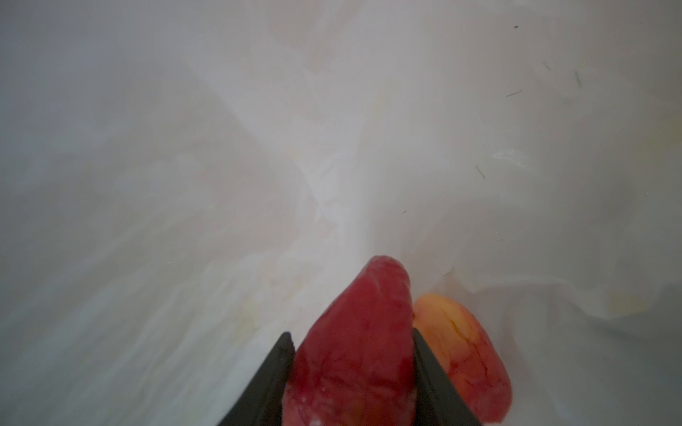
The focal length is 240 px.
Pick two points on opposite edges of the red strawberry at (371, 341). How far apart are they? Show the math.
Physical size ≈ 3.7 cm
Edge pixels: (303, 341), (412, 341)
Size in the image = 412 - 303 = 109 px
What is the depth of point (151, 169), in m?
0.278
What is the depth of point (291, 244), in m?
0.202
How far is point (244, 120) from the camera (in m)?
0.252
